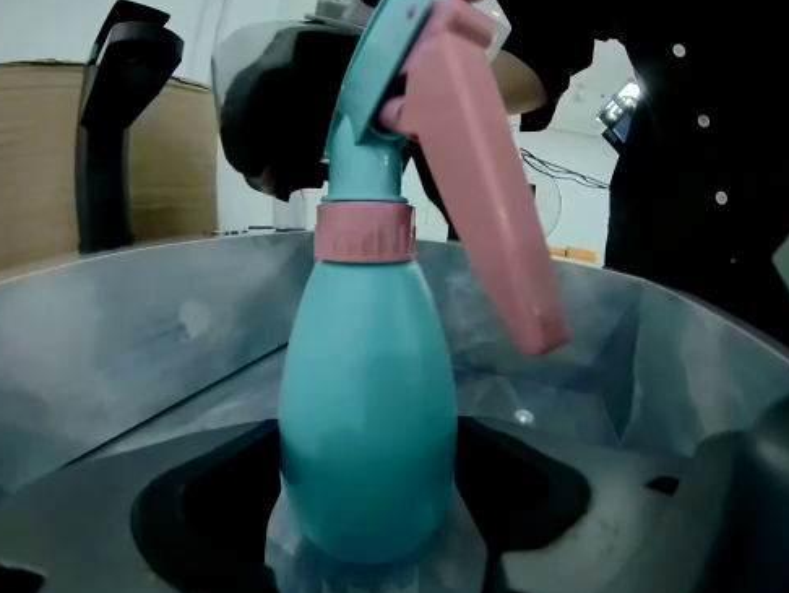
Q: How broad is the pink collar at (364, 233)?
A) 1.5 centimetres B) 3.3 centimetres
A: A
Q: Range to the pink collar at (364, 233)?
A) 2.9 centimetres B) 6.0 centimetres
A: B
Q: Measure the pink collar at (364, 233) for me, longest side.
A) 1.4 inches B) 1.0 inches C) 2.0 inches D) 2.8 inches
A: B
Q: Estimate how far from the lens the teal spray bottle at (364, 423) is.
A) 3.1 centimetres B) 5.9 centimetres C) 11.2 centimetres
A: B
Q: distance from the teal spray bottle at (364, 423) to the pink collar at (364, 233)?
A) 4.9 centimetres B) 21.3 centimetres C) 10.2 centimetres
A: A
